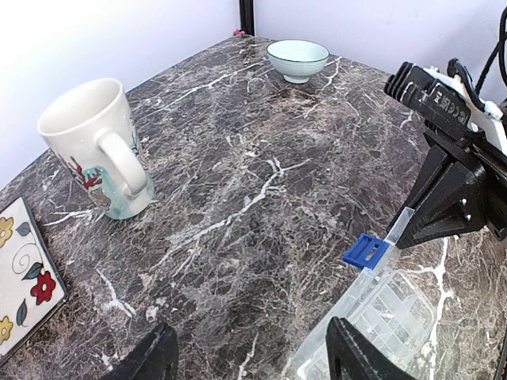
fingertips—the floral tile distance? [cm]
28.3
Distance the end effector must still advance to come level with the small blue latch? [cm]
5.7
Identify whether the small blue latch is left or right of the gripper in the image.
right
